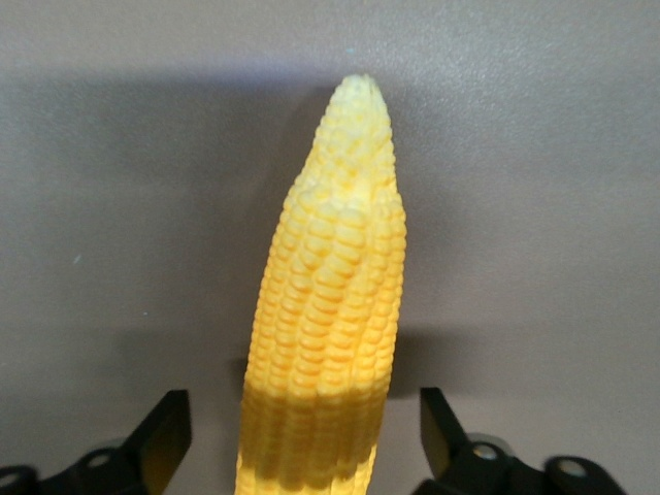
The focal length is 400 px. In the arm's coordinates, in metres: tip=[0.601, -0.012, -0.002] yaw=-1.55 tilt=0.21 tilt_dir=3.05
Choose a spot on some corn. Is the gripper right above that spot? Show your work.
Corn: at (330, 289)
Where the gripper would land: (306, 394)
Error right in the picture: about 0.012 m
Error up in the picture: about 0.067 m
Picture right, in the arm's axes = (cos(yaw), sin(yaw)) = (cos(-1.55), sin(-1.55)) = (0.021, -1.000)
Picture up, in the arm's axes = (-sin(yaw), cos(yaw)) = (1.000, 0.021)
Move = error right * picture right + error up * picture up = 0.012 * (0.021, -1.000) + 0.067 * (1.000, 0.021) = (0.067, -0.011) m
Target = tip + move = (0.601, -0.012) + (0.067, -0.011) = (0.668, -0.023) m
Length of the move = sqrt(0.067^2 + (-0.011)^2) = 0.068 m
Lined up (within 0.02 m)? 0.068 >= 0.02, so no
